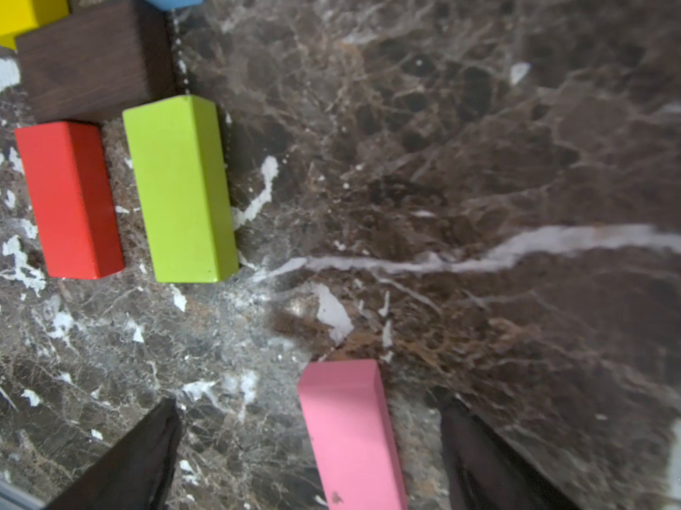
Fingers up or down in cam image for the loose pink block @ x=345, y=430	down
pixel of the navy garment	not visible
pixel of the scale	not in this picture
